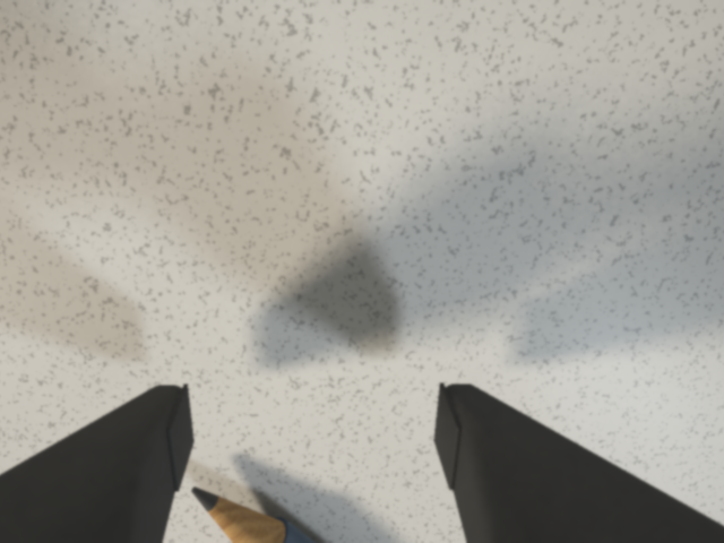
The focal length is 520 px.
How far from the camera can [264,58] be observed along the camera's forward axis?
11.2 cm

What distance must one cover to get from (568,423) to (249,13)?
0.14m

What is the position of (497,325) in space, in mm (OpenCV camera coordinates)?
(36, 14, 144)

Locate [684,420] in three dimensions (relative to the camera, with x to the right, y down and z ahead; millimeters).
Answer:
(95, 44, 163)

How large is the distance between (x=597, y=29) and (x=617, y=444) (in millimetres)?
117

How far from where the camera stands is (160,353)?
0.14 meters

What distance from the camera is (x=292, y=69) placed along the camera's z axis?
114mm

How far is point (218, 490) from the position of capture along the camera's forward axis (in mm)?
158

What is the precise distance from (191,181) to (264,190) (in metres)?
0.02

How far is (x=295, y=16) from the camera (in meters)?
0.11

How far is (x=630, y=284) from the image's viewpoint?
0.14 meters

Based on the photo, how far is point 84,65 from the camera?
10.9cm

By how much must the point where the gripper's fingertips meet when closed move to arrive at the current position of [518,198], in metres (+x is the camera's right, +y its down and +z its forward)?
(0.050, -0.052, 0.003)

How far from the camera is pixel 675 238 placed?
14.0 cm

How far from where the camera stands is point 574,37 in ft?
0.39

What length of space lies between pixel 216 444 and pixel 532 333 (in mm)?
95

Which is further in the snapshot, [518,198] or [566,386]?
[566,386]

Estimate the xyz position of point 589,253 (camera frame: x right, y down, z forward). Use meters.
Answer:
(0.058, -0.004, 0.139)

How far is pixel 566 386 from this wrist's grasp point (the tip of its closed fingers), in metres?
0.07

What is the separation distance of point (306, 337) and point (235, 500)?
0.203ft

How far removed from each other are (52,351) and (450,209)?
111mm
